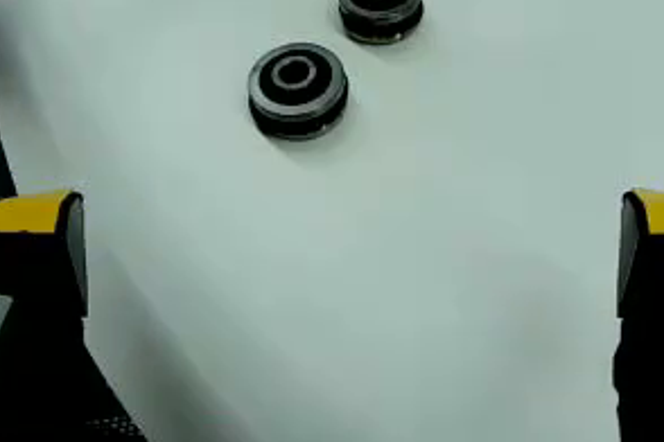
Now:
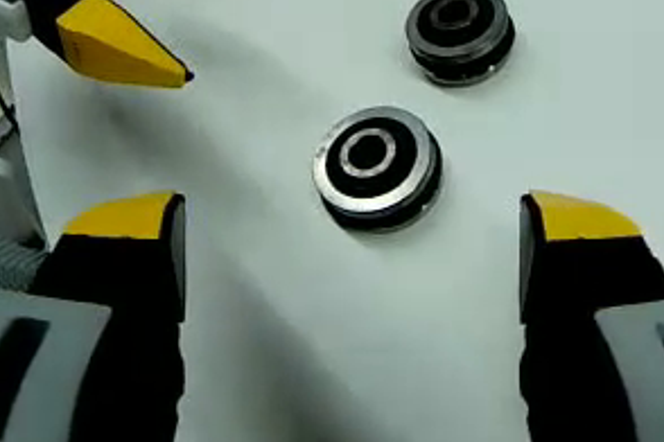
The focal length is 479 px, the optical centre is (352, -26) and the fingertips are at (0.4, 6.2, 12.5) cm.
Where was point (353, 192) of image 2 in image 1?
[276, 100]
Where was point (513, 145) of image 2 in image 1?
[414, 96]
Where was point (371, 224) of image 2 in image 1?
[284, 128]
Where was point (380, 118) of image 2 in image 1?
[309, 51]
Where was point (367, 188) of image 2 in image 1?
[287, 99]
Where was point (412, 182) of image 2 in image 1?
[323, 101]
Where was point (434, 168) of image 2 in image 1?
[341, 96]
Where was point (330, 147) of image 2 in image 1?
[266, 64]
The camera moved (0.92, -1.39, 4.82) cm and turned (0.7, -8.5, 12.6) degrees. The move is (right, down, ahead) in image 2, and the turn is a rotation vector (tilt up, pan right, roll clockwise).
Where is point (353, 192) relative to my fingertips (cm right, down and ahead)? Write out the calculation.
Match in image 1: (276, 100)
Lens distortion: too large to triangulate
Depth by eye ≈ 13.9 cm
Right of the camera ≈ 0.0 cm
Down from the camera ≈ 6.8 cm
From the fingertips = (right, down, depth) - fingertips = (0.0, 6.8, 13.9) - (0.4, 6.2, 12.5) = (-0.4, 0.6, 1.4) cm
Is that point where the fingertips would close? maybe
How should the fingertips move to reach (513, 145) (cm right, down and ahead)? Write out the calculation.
Match in image 1: (414, 96)
Lens distortion: too large to triangulate
Depth by eye ≈ 15.2 cm
Right of the camera ≈ 5.6 cm
Down from the camera ≈ 5.9 cm
From the fingertips = (right, down, depth) - fingertips = (5.6, 5.9, 15.2) - (0.4, 6.2, 12.5) = (5.2, -0.3, 2.7) cm
Is that point where the fingertips would close? no
